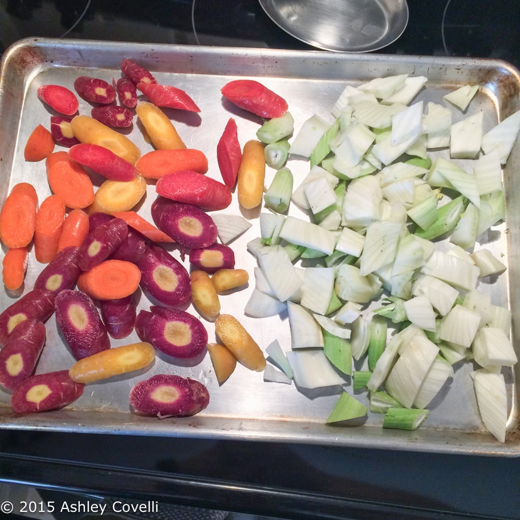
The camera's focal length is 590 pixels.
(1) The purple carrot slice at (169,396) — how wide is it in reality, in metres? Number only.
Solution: 0.03
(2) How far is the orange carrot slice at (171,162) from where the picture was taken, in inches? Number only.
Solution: 20
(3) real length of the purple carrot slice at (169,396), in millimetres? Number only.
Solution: 63
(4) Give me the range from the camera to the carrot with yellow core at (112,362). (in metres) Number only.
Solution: 0.47
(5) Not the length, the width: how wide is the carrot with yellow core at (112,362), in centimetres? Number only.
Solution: 2
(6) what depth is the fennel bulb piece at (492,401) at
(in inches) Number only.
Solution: 19
